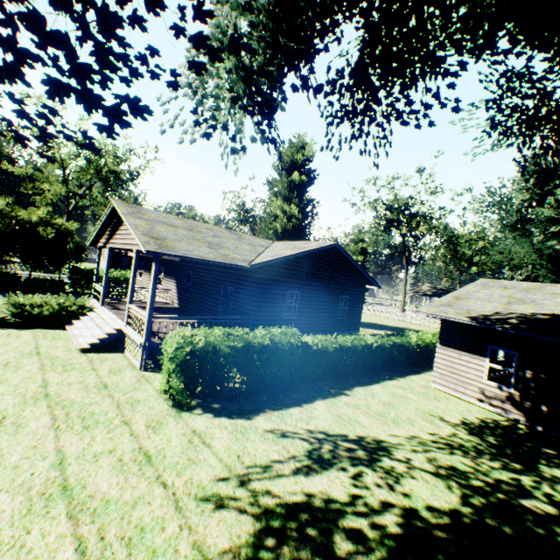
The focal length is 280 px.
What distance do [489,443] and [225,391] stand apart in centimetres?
856

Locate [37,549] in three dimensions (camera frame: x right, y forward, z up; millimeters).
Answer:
(-3404, 3926, -3785)

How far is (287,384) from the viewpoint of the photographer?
10547 millimetres

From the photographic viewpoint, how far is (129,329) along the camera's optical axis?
11.9m

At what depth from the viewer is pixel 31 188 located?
34.8 metres

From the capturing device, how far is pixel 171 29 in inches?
121

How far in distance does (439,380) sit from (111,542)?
13702mm

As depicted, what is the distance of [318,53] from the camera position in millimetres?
8086

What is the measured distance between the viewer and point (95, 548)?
13.3ft

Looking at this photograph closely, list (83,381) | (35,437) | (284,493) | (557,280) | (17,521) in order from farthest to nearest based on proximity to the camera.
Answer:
(557,280)
(83,381)
(35,437)
(284,493)
(17,521)

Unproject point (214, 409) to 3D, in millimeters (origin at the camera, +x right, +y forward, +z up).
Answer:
(-1970, 8461, -3926)

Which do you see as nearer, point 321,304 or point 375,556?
point 375,556

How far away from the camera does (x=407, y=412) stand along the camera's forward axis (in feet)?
33.8

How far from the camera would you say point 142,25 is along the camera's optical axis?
10.3ft

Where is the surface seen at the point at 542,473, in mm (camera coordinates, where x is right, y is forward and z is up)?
(7160, 7625, -5278)

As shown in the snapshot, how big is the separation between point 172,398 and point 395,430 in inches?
272

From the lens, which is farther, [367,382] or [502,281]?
[502,281]

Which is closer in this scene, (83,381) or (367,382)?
(83,381)

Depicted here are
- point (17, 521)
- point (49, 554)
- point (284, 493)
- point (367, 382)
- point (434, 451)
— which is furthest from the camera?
point (367, 382)

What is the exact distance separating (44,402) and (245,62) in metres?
10.6

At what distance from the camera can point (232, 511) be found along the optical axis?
16.4 ft

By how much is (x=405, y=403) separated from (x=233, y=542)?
8.81 meters

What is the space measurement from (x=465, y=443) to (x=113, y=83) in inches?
487
